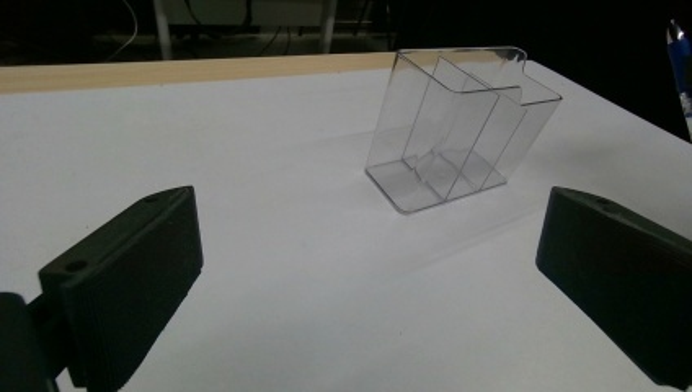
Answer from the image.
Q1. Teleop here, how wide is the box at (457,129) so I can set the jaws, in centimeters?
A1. 13.1

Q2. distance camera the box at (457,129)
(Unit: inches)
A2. 8.8

